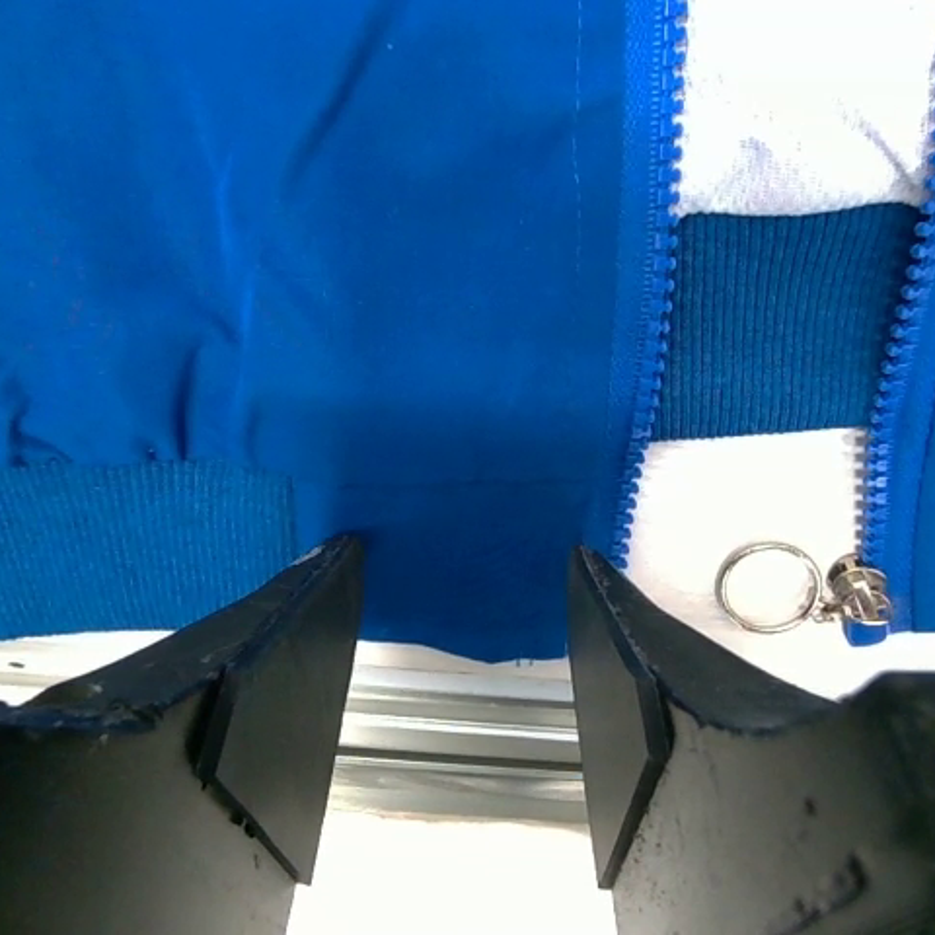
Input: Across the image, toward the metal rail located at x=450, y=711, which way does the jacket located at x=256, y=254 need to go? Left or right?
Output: Right.
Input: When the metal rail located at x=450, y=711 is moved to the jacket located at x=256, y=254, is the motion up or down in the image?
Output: Up.
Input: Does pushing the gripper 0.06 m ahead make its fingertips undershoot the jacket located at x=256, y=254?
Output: Nope.
